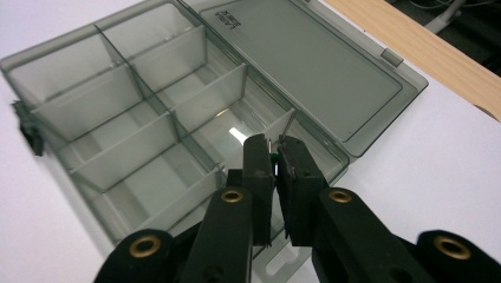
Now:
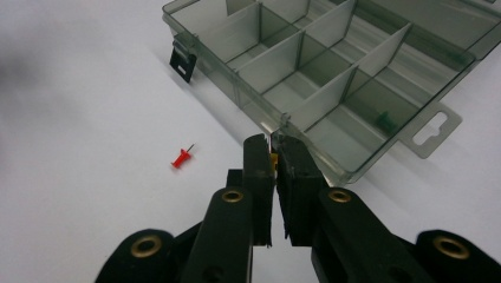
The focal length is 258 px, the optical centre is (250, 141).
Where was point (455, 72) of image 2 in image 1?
[339, 162]
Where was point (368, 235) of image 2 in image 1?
on the gripper
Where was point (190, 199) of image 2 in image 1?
out of view
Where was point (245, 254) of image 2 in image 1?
on the gripper
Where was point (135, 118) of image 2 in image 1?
out of view
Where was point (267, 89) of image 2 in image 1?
[141, 165]
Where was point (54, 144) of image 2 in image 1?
out of view
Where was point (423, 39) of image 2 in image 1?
[309, 125]
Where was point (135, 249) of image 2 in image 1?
on the gripper
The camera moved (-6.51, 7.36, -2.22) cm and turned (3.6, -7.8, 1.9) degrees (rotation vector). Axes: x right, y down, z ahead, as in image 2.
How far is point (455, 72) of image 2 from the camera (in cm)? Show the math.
Same point in image 1: (339, 162)
Lens distortion: small
Corrected for the turn = (339, 162) rotated by (-3.6, 7.8, -1.9) degrees = (382, 176)
Disparity in y = 176 - 72 = 104 px
Pixels from centre = 176 - 141 = 35 px
Depth = (focal length · move down - pixels from centre · move ahead) / disparity = (258 · 7.36 - 35 · (-2.22)) / 104 = (1898.88 - (-77.7)) / 104 = 1976.58 / 104 = 19.0 cm
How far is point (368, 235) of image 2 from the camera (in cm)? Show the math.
Same point in image 1: it moves with the camera, so can't triangulate
Depth by eye ≈ 5.5 cm
